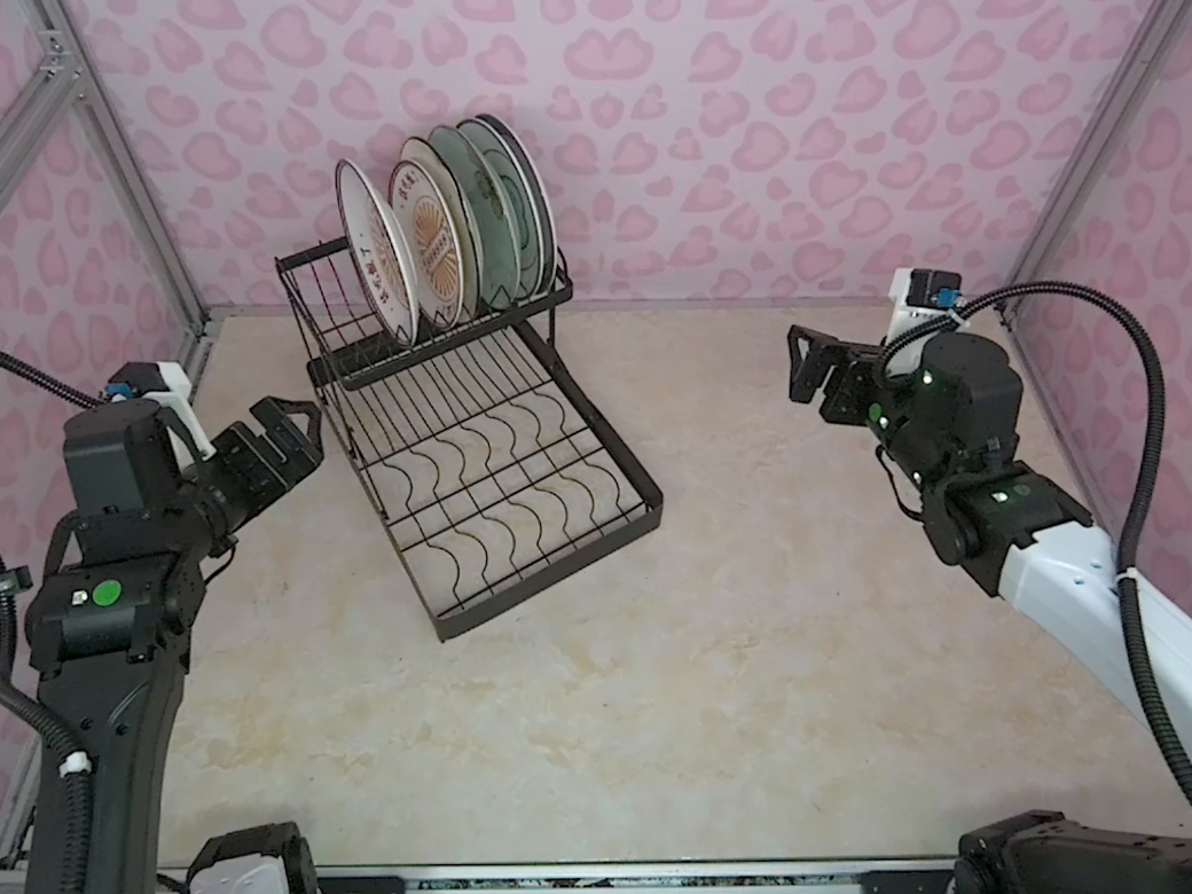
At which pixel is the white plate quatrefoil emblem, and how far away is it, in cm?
(531, 275), 88.4 cm
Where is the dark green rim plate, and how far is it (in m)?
(549, 244), 0.856 m
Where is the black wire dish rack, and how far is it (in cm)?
(516, 476), 103.5 cm
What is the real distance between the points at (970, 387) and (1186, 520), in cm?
56.4
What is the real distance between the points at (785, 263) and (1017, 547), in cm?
72.0
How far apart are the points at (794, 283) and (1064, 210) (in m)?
0.351
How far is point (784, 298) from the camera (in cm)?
126.4
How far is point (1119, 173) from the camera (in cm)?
104.2
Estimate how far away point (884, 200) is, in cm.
114.0
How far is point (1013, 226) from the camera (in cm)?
116.6
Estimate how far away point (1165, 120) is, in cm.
96.3
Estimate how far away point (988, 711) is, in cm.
87.0
